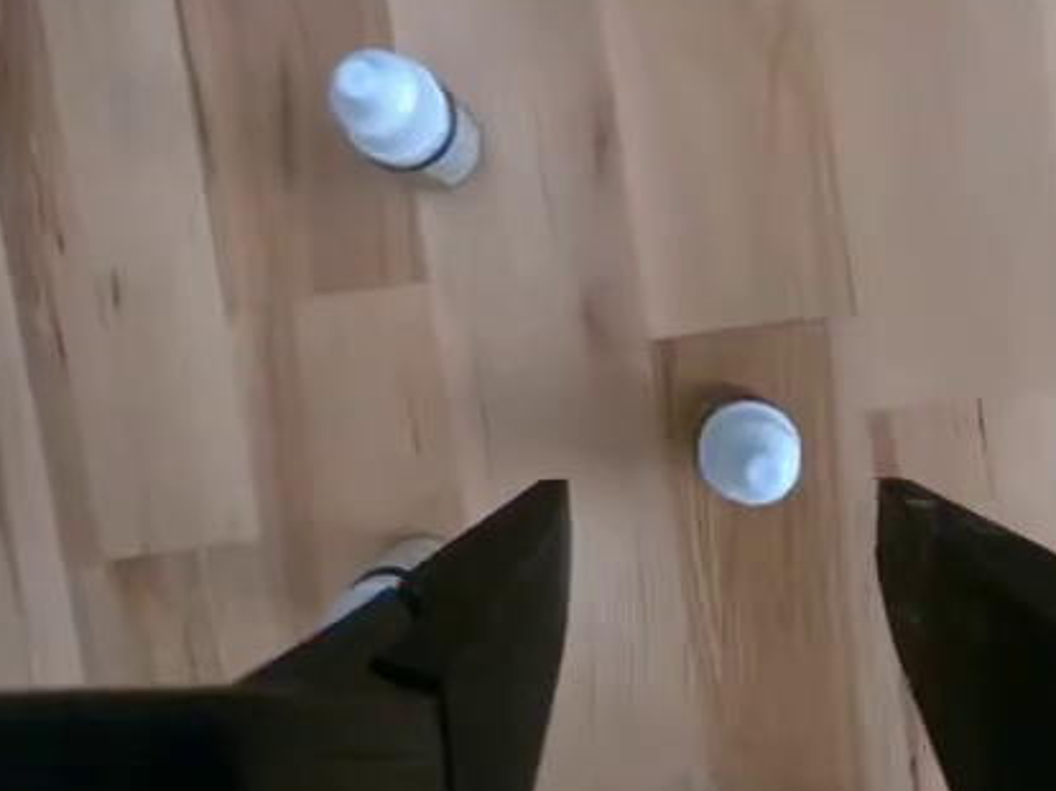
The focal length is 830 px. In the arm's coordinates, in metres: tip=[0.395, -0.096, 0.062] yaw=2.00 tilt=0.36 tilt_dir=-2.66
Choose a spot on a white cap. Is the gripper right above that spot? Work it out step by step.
White cap: pixel (751, 455)
Going straight down, the gripper lands at: (710, 478)
Offset right in the image ≈ 0.006 m
Offset up in the image ≈ 0.004 m
Image right, in the arm's axes = (cos(yaw), sin(yaw)) = (cos(2.00), sin(2.00)) = (-0.416, 0.909)
Image up, in the arm's axes = (-sin(yaw), cos(yaw)) = (-0.909, -0.416)
Move = offset right * image right + offset up * image up = 0.006 * (-0.416, 0.909) + 0.004 * (-0.909, -0.416) = (-0.006, 0.004) m
Target = tip + move = (0.395, -0.096) + (-0.006, 0.004) = (0.389, -0.092) m
Distance to move = sqrt((-0.006)^2 + 0.004^2) = 0.007 m
Lined up (within 0.02 m)? 0.007 < 0.02, so yes
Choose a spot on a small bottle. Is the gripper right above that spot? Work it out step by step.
Small bottle: pixel (411, 126)
Going straight down, the gripper lands at: (710, 478)
Offset right in the image ≈ -0.050 m
Offset up in the image ≈ 0.058 m
Image right, in the arm's axes = (cos(yaw), sin(yaw)) = (cos(2.00), sin(2.00)) = (-0.416, 0.909)
Image up, in the arm's axes = (-sin(yaw), cos(yaw)) = (-0.909, -0.416)
Move = offset right * image right + offset up * image up = -0.050 * (-0.416, 0.909) + 0.058 * (-0.909, -0.416) = (-0.032, -0.070) m
Target = tip + move = (0.395, -0.096) + (-0.032, -0.070) = (0.363, -0.166) m
Distance to move = sqrt((-0.032)^2 + (-0.070)^2) = 0.077 m
Lined up (within 0.02 m)? 0.077 >= 0.02, so no
